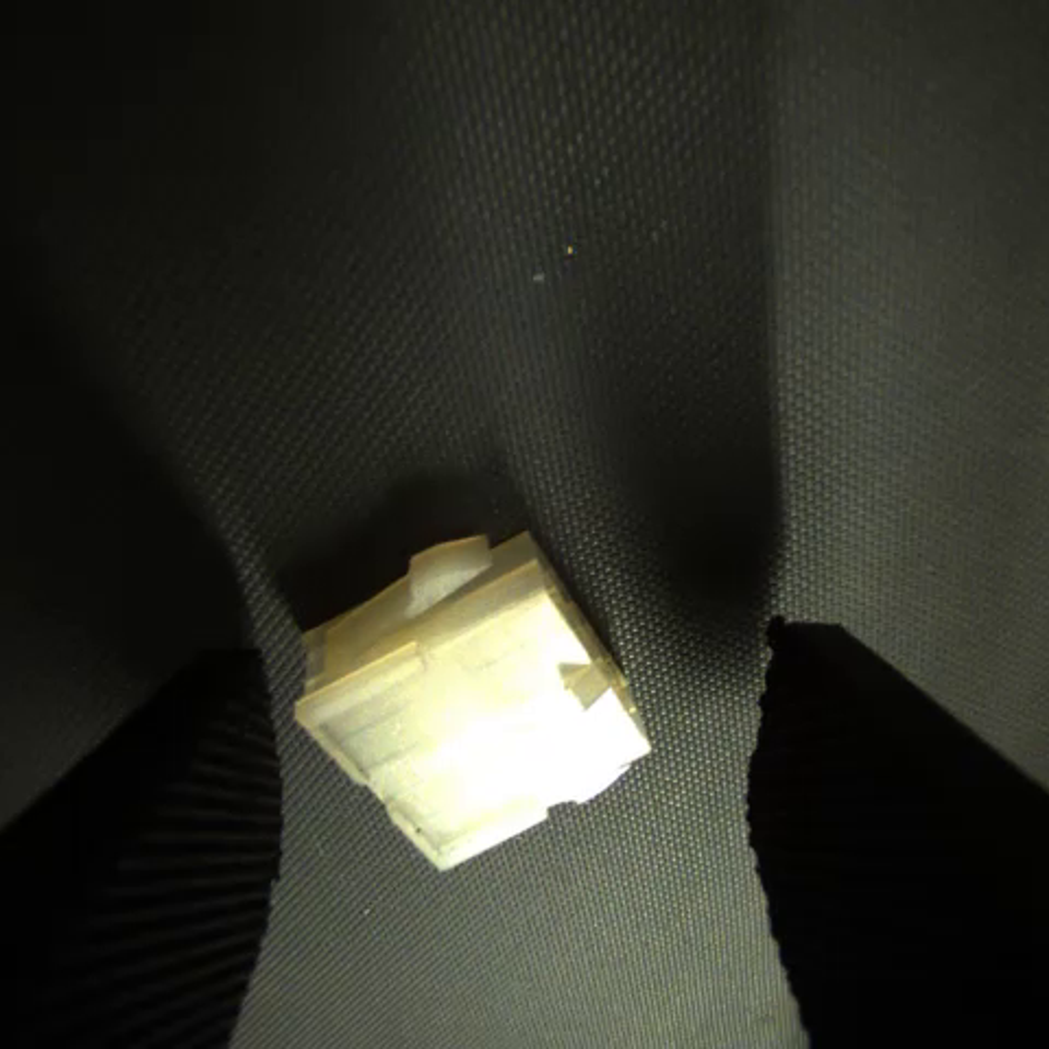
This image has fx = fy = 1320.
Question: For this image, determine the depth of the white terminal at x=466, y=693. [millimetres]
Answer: 125 mm

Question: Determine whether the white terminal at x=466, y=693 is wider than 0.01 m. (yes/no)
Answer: Yes

